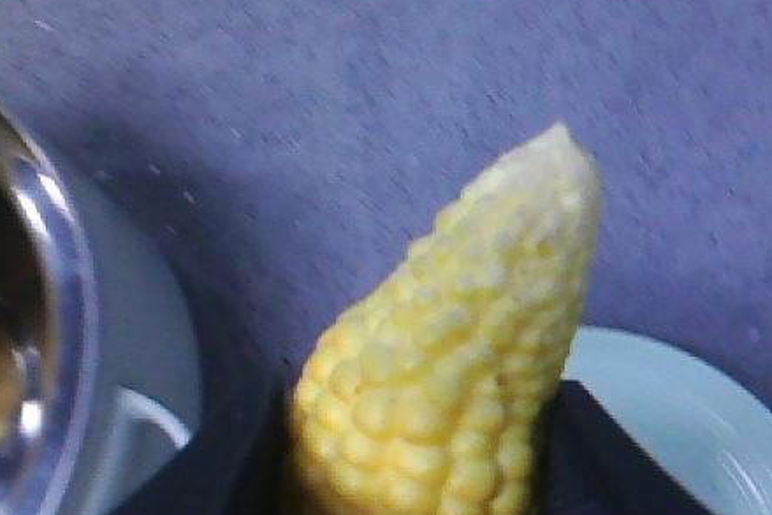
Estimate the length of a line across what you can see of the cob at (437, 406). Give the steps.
Physical size ≈ 3.0 cm
Edge pixels: (300, 379), (540, 427)
Size in the image = √((540 - 300)² + (427 - 379)²) = 245 px
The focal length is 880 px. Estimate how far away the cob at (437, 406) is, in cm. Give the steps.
Depth = focal length · physical size / size in the image = 880 · 3.0 / 245 = 10.8 cm
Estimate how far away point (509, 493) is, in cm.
10.4
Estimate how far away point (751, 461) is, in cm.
34.7
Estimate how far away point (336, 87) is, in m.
0.43
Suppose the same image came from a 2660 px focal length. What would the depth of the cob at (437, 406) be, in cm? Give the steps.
Depth = focal length · physical size / size in the image = 2660 · 3.0 / 245 = 32.6 cm
